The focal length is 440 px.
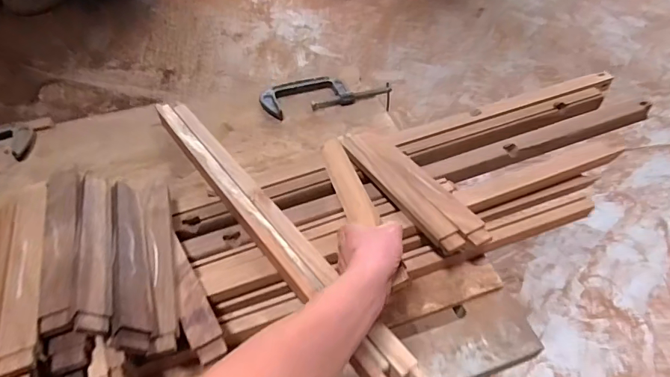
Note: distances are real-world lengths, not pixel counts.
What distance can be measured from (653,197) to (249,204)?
5.522 feet

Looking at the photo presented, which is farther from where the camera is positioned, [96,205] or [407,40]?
[407,40]

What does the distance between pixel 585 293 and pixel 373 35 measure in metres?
1.620

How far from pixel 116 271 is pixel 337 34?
2.061 meters

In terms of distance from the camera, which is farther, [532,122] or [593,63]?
[593,63]

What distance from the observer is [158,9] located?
8.338 feet

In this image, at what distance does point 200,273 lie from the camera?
65.0cm

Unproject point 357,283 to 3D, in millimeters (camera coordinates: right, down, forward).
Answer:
(20, 88, 410)

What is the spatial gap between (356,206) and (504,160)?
0.371 meters

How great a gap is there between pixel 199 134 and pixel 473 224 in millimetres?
502

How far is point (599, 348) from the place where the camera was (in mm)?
1339

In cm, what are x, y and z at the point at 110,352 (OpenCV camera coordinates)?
(-25.3, 18.5, 49.8)

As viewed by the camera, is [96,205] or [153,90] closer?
[96,205]

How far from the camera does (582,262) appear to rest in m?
1.528

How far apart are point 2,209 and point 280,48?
185.9 centimetres

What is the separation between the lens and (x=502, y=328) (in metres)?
0.654

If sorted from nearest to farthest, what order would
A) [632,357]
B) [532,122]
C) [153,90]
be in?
[532,122] < [632,357] < [153,90]

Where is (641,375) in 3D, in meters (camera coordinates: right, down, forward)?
(0.880, 0.536, 1.269)

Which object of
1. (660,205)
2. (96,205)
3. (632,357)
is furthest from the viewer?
(660,205)

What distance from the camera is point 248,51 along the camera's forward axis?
91.61 inches

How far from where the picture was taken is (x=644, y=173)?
1.744 meters

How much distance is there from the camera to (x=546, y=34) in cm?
225.2

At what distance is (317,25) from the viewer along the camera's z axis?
2440mm
